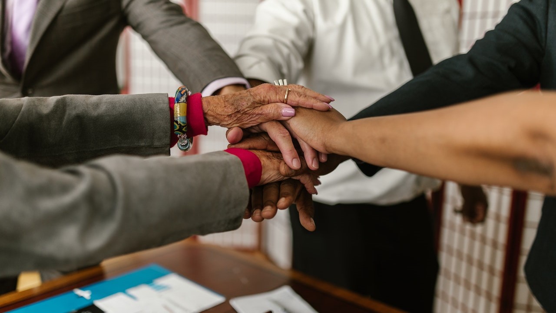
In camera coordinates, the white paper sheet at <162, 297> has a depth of one thousand fourteen millimetres.
